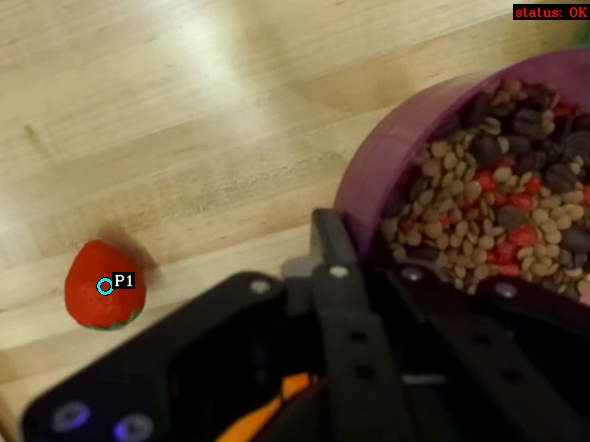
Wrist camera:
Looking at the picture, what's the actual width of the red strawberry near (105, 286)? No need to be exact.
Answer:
4 centimetres
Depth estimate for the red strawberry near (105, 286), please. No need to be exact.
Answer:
29 centimetres
